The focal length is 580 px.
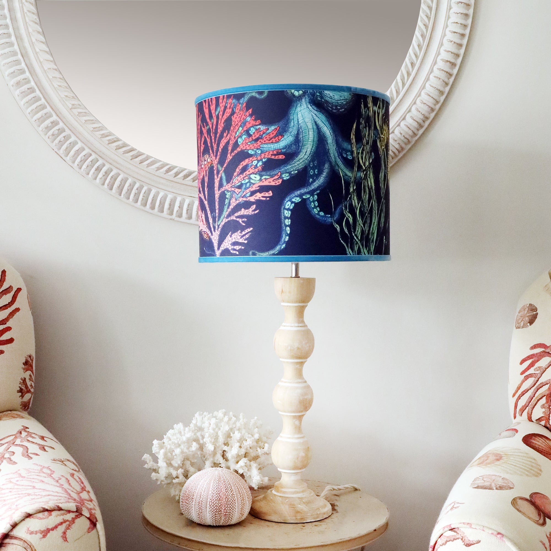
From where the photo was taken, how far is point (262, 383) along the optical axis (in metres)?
1.40

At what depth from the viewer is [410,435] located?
1395 mm

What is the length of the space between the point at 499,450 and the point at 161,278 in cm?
82

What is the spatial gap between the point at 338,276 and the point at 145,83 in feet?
2.11

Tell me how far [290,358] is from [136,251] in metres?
0.52

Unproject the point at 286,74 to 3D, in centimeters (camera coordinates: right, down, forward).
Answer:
(3, -47, 134)

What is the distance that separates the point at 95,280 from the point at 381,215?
75 cm

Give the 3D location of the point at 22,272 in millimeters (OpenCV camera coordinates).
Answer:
(-606, -8, 1383)

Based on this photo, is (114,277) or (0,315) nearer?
(0,315)

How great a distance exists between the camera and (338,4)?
133 centimetres

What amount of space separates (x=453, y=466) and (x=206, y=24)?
1200 mm

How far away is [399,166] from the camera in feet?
4.41

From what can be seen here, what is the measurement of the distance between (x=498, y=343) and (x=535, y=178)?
0.39 metres

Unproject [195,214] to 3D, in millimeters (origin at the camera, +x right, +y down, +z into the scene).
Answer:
(-188, -142, 1351)

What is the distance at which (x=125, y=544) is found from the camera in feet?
4.66

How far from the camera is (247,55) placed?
134 cm

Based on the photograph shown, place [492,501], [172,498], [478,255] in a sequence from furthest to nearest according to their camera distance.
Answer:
[478,255] > [172,498] > [492,501]

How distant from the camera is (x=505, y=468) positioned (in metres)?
0.90

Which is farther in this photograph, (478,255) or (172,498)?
(478,255)

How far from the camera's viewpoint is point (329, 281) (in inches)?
54.2

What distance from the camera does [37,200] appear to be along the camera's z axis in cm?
137

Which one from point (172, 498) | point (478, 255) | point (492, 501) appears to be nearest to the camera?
point (492, 501)

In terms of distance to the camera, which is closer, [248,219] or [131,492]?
[248,219]
